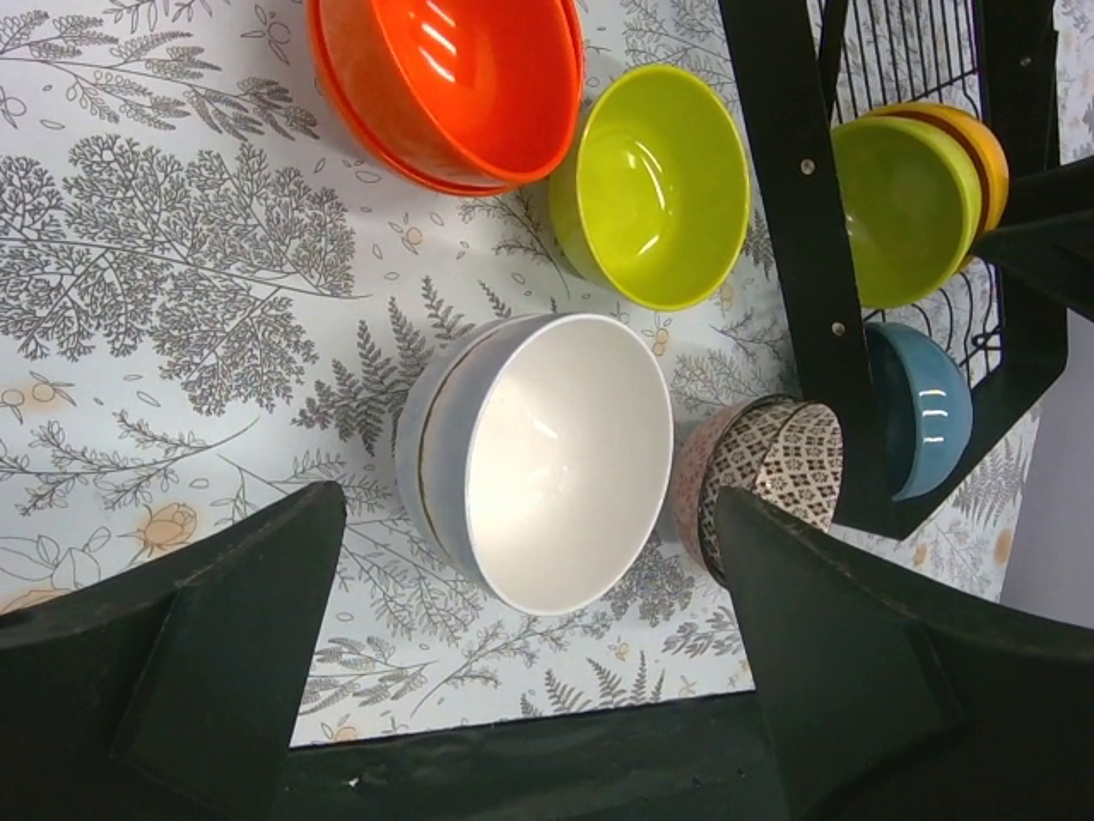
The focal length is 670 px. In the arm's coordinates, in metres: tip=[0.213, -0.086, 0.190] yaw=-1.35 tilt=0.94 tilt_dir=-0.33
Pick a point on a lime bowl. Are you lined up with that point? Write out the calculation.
Lime bowl: at (910, 183)
Going straight down, the gripper lands at: (301, 418)
Error right in the picture ≈ 0.318 m
Error up in the picture ≈ 0.122 m
Picture right, in the arm's axes = (cos(yaw), sin(yaw)) = (cos(-1.35), sin(-1.35)) = (0.219, -0.976)
Picture up, in the arm's axes = (-sin(yaw), cos(yaw)) = (0.976, 0.219)
Move = error right * picture right + error up * picture up = 0.318 * (0.219, -0.976) + 0.122 * (0.976, 0.219) = (0.189, -0.284) m
New position = tip + move = (0.213, -0.086) + (0.189, -0.284) = (0.402, -0.370) m
Length of the move = sqrt(0.189^2 + (-0.284)^2) = 0.341 m
Lined up (within 0.02 m)? 0.341 >= 0.02, so no
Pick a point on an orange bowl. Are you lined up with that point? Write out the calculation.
Orange bowl: at (465, 86)
Going straight down, the gripper lands at: (301, 418)
Error right in the picture ≈ 0.056 m
Error up in the picture ≈ 0.135 m
Picture right, in the arm's axes = (cos(yaw), sin(yaw)) = (cos(-1.35), sin(-1.35)) = (0.219, -0.976)
Picture up, in the arm's axes = (-sin(yaw), cos(yaw)) = (0.976, 0.219)
Move = error right * picture right + error up * picture up = 0.056 * (0.219, -0.976) + 0.135 * (0.976, 0.219) = (0.144, -0.025) m
New position = tip + move = (0.213, -0.086) + (0.144, -0.025) = (0.357, -0.111) m
Length of the move = sqrt(0.144^2 + (-0.025)^2) = 0.146 m
Lined up (within 0.02 m)? 0.146 >= 0.02, so no
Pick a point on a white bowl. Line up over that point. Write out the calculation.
White bowl: at (544, 462)
Going straight down, the gripper lands at: (301, 418)
Error right in the picture ≈ 0.097 m
Error up in the picture ≈ -0.023 m
Picture right, in the arm's axes = (cos(yaw), sin(yaw)) = (cos(-1.35), sin(-1.35)) = (0.219, -0.976)
Picture up, in the arm's axes = (-sin(yaw), cos(yaw)) = (0.976, 0.219)
Move = error right * picture right + error up * picture up = 0.097 * (0.219, -0.976) + (-0.023) * (0.976, 0.219) = (-0.001, -0.100) m
New position = tip + move = (0.213, -0.086) + (-0.001, -0.100) = (0.212, -0.186) m
Length of the move = sqrt((-0.001)^2 + (-0.100)^2) = 0.100 m
Already lined up (within 0.02 m)? 0.100 >= 0.02, so no
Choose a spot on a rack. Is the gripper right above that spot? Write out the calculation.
Rack: at (792, 43)
Going straight down, the gripper lands at: (301, 418)
Error right in the picture ≈ 0.225 m
Error up in the picture ≈ 0.181 m
Picture right, in the arm's axes = (cos(yaw), sin(yaw)) = (cos(-1.35), sin(-1.35)) = (0.219, -0.976)
Picture up, in the arm's axes = (-sin(yaw), cos(yaw)) = (0.976, 0.219)
Move = error right * picture right + error up * picture up = 0.225 * (0.219, -0.976) + 0.181 * (0.976, 0.219) = (0.226, -0.180) m
New position = tip + move = (0.213, -0.086) + (0.226, -0.180) = (0.439, -0.266) m
Length of the move = sqrt(0.226^2 + (-0.180)^2) = 0.289 m
Lined up (within 0.02 m)? 0.289 >= 0.02, so no
